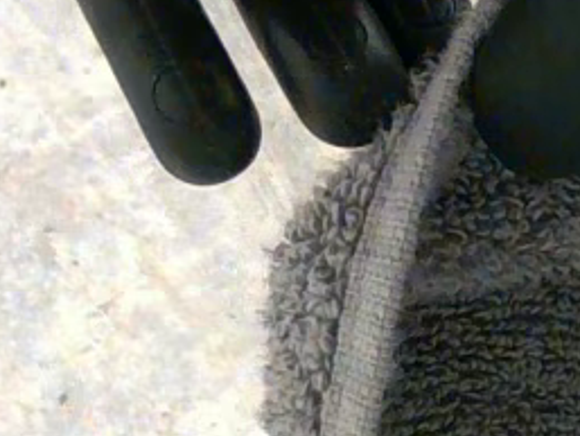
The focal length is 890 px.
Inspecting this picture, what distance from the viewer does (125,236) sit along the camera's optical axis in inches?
27.23

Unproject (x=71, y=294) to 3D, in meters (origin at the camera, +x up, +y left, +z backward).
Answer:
(-0.054, 0.154, -0.685)

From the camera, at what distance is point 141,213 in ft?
2.278

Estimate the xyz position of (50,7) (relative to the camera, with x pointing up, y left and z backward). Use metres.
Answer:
(0.154, 0.171, -0.675)

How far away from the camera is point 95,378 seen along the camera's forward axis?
691 mm

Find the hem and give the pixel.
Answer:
(371, 285)

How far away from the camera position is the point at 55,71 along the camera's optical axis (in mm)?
678

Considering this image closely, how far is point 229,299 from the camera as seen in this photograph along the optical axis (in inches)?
27.96

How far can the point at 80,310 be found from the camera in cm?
68.7

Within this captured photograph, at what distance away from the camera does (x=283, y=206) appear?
71.5cm

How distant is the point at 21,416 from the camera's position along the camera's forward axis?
682mm
